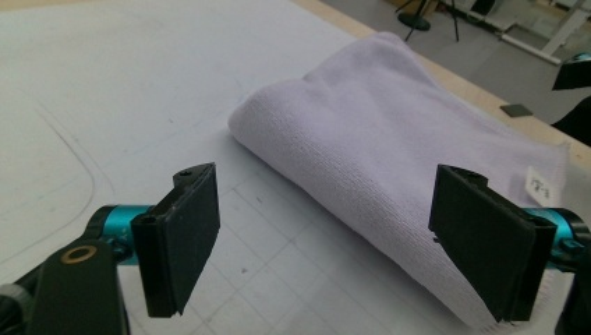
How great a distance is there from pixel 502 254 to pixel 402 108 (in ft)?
0.549

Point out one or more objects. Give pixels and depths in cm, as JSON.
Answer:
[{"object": "folded towel", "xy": [389, 140], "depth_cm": 18.9}]

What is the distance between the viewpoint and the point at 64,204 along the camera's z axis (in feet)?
0.510

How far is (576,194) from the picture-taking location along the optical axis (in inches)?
10.32

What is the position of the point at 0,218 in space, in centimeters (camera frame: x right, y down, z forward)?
(-14.2, 2.4, 14.4)

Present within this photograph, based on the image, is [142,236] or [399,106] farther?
[399,106]

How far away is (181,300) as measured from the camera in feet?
0.226

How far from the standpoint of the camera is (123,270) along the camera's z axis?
0.446 ft

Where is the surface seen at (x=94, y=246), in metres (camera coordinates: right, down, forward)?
(-0.041, 0.016, 0.061)

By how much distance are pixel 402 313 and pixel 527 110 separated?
0.373m

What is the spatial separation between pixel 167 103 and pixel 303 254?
14.9cm

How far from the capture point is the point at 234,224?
0.170m

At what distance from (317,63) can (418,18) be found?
2528 mm

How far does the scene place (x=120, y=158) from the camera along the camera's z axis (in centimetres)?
18.2

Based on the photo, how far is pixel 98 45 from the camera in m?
0.253

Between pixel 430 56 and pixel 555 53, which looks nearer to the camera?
pixel 430 56

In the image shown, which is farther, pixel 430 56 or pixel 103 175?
pixel 430 56

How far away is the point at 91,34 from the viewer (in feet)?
0.857
